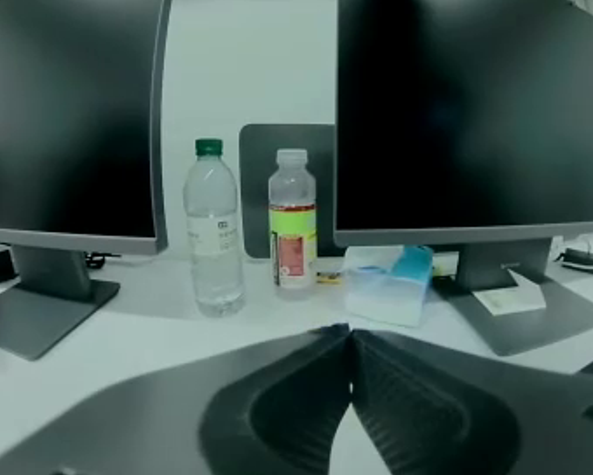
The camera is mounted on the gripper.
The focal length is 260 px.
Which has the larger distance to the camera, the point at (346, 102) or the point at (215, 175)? the point at (215, 175)
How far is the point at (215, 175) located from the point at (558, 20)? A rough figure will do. 0.46 metres
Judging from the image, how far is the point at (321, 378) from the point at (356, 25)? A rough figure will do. 0.27 metres
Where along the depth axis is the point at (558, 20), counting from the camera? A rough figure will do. 0.15 metres
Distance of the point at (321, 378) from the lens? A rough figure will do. 0.09 metres
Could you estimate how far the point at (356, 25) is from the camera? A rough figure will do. 0.19 metres
